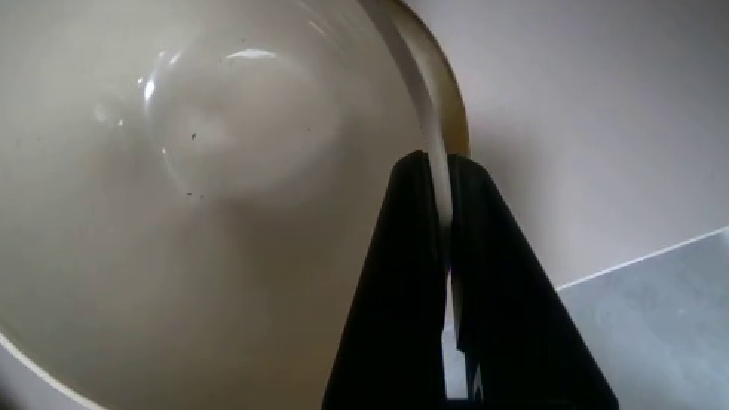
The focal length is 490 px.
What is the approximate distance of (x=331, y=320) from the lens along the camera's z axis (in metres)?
0.16

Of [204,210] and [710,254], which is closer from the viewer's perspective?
[204,210]

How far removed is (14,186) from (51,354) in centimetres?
5.5

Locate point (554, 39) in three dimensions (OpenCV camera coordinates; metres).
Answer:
(0.059, -0.052, 0.145)

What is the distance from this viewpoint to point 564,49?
14.4cm

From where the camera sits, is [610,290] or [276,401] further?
[610,290]

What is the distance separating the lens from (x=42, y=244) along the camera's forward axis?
16.9 cm

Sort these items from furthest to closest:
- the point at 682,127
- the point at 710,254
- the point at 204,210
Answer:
the point at 710,254, the point at 204,210, the point at 682,127

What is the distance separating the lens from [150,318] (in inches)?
6.81

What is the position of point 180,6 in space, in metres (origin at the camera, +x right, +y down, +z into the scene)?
(-0.060, -0.065, 0.161)

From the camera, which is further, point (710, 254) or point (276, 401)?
point (710, 254)

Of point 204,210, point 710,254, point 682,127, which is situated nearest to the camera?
point 682,127

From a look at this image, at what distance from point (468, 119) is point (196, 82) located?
97 mm

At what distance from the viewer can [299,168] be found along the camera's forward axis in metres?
0.17

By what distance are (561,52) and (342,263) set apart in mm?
98

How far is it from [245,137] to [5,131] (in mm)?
73

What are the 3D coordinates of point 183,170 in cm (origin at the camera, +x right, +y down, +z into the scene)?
(-6.7, -1.3, 18.7)

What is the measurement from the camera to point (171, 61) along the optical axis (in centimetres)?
17.5

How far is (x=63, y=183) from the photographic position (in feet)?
0.57

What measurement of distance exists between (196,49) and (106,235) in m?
0.07

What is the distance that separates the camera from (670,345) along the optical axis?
1.553ft

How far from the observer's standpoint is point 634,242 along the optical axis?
0.14 m

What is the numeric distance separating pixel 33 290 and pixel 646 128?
0.640ft
